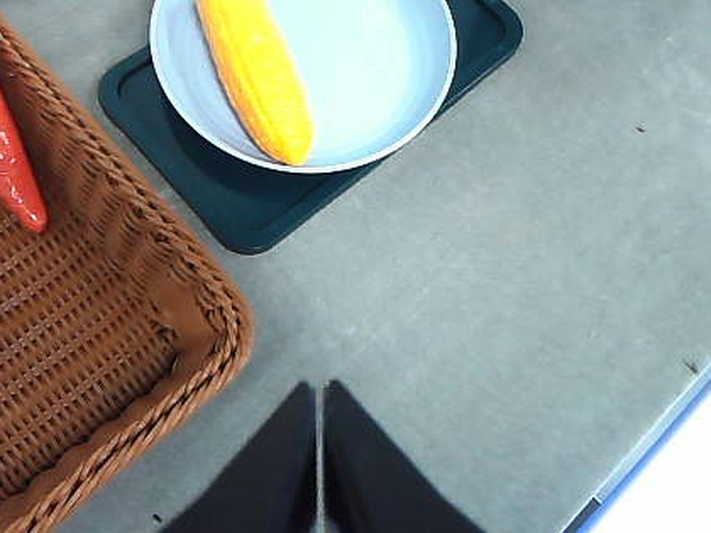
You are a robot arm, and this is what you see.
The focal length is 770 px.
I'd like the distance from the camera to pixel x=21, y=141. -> 44.1 cm.
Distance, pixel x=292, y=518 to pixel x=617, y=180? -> 47.9 cm.
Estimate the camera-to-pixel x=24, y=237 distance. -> 45.1 cm.
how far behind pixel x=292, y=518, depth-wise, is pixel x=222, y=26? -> 39.9 cm.
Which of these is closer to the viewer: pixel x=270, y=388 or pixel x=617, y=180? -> Pixel x=270, y=388.
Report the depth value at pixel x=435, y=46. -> 52.4 cm.
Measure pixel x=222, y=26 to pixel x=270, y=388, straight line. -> 23.5 cm.
